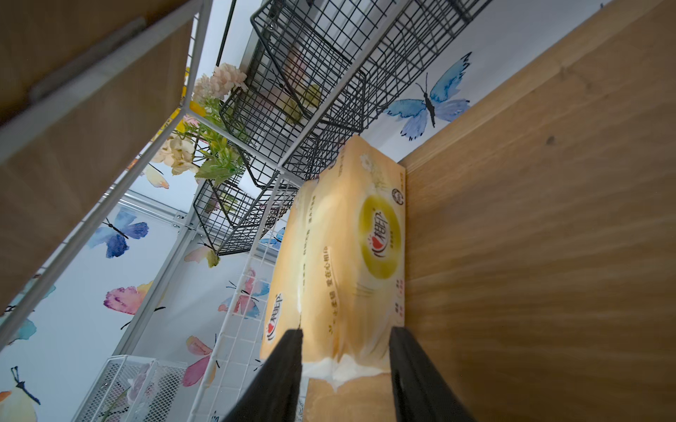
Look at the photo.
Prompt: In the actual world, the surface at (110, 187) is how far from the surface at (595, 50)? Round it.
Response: 10 inches

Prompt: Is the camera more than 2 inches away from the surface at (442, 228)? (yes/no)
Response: Yes

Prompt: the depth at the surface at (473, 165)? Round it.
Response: 5 inches

